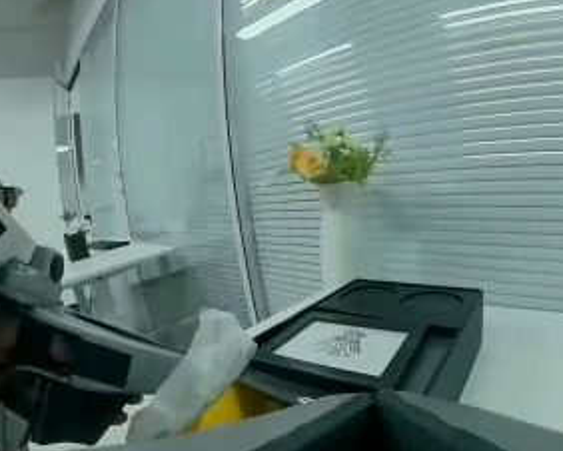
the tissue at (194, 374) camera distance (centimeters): 16.1
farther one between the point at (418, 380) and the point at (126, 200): point at (126, 200)
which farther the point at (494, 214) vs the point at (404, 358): point at (494, 214)
